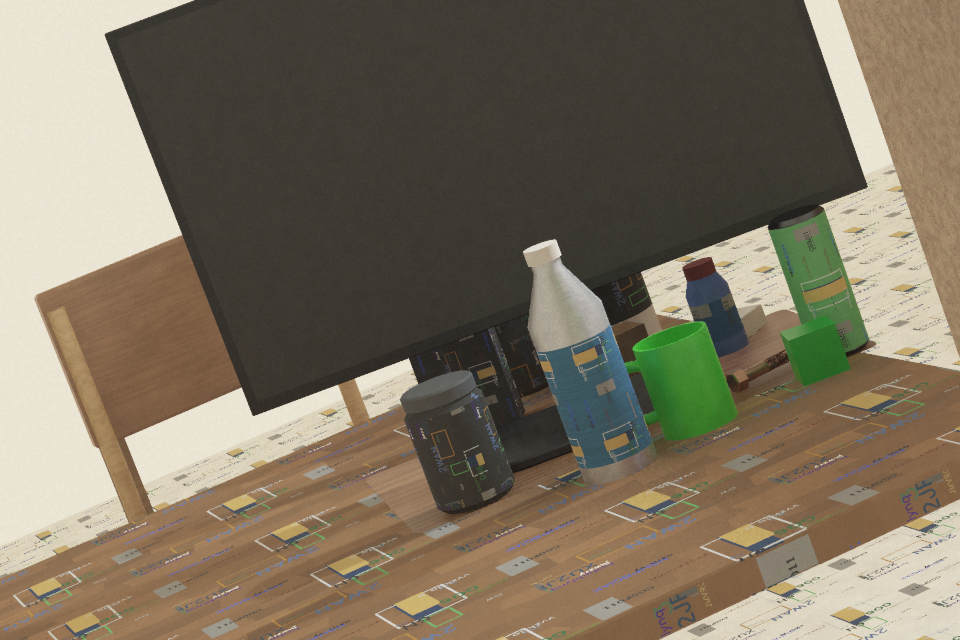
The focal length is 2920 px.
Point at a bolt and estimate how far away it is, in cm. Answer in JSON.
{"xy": [754, 371], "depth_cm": 262.2}
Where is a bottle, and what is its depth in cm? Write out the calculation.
Location: (585, 372)
Edge pixels: (539, 244), (624, 477)
Apparent size = √((624 - 539)² + (477 - 244)²) = 248 px
True size ≈ 21.1 cm
Depth = focal length × true size / apparent size = 2920 × 21.1 / 248 = 248.4 cm
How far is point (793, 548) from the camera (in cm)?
214.0
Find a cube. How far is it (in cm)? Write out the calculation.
Location: (815, 350)
Edge pixels: (804, 323), (825, 378)
Apparent size = √((825 - 804)² + (378 - 323)²) = 59 px
True size ≈ 5.3 cm
Depth = focal length × true size / apparent size = 2920 × 5.3 / 59 = 262.3 cm
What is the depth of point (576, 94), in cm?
265.1
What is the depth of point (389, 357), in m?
2.681
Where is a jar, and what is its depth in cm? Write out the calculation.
Location: (457, 442)
Edge pixels: (432, 378), (481, 506)
Apparent size = √((481 - 432)² + (506 - 378)²) = 137 px
True size ≈ 12.1 cm
Depth = focal length × true size / apparent size = 2920 × 12.1 / 137 = 257.9 cm
